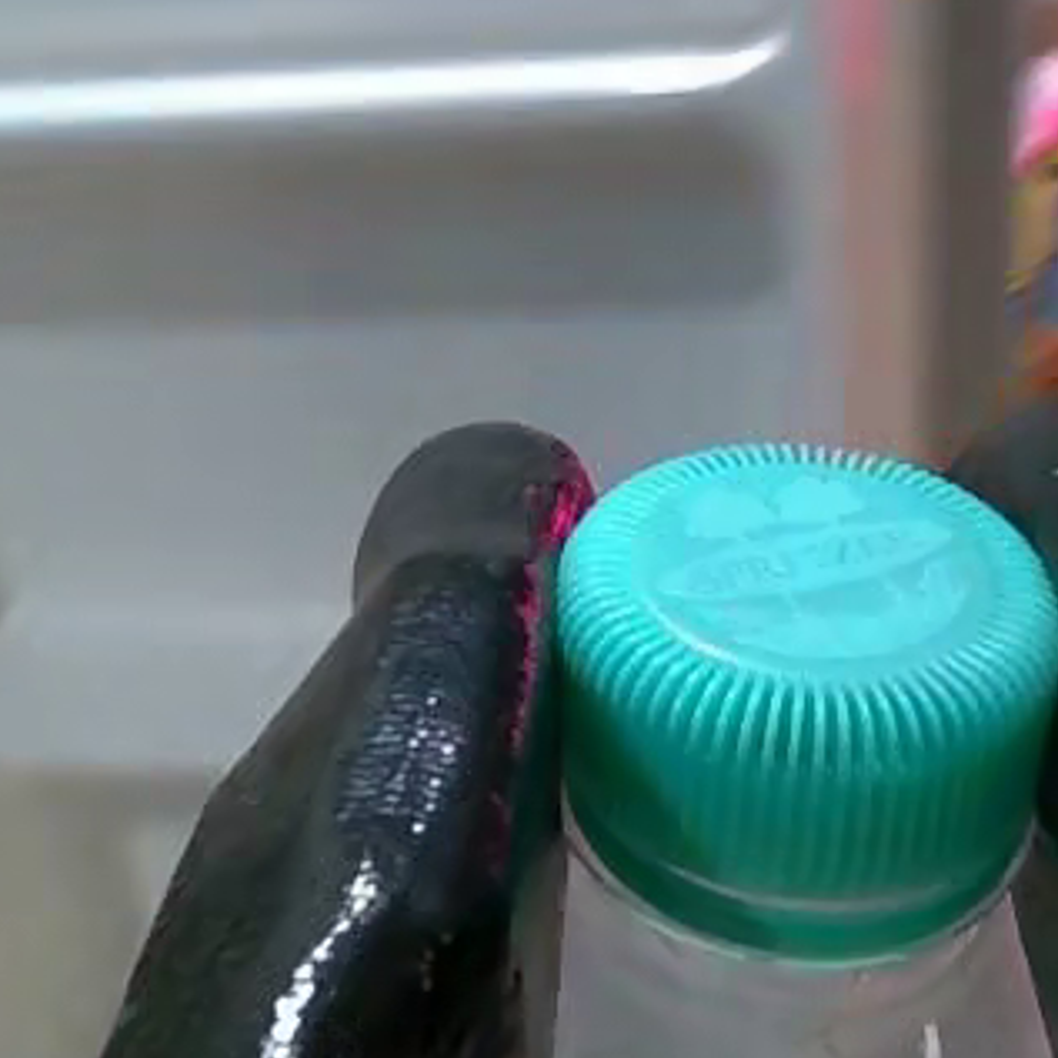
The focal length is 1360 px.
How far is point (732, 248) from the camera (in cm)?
37.4
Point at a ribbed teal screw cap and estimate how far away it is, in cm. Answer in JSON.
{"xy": [806, 632], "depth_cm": 7.3}
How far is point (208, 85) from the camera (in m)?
0.33
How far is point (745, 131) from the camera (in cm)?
32.3
